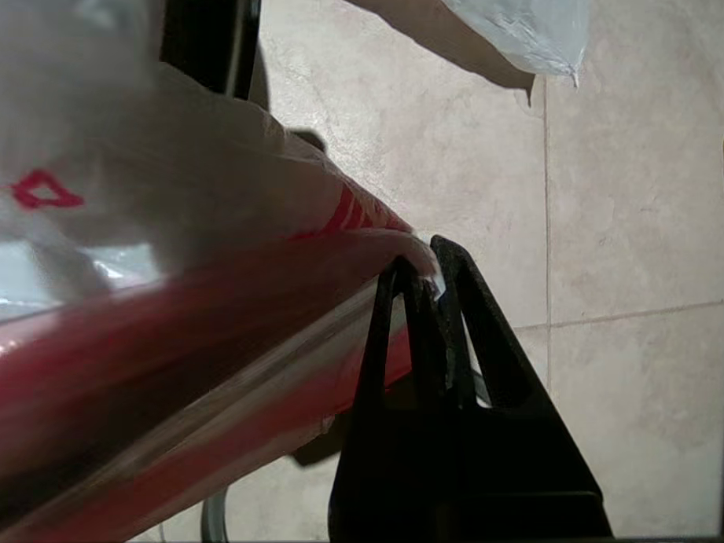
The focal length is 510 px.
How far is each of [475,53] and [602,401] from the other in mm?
294

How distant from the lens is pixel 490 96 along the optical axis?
1.159 ft

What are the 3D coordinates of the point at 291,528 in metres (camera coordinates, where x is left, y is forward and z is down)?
(0.053, 0.385, 0.195)

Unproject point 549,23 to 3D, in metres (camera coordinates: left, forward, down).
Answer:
(-0.099, 0.262, -0.132)

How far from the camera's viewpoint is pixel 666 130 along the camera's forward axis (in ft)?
1.242

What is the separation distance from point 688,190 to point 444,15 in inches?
9.38

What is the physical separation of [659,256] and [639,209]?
4.4 cm

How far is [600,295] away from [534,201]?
0.318 ft

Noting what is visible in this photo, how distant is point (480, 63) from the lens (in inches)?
13.70

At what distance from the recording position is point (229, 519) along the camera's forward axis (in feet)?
1.232

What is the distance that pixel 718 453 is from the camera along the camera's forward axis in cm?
44.3

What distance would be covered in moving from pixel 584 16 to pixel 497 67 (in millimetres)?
79

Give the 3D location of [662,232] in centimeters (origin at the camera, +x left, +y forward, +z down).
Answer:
(-24.1, 39.4, -3.2)

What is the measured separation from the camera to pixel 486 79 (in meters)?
0.351

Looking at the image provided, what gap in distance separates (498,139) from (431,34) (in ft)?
0.279

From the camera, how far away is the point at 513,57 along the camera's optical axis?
0.946 ft

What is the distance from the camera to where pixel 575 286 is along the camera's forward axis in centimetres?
38.9

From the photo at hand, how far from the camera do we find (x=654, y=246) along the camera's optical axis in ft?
1.294
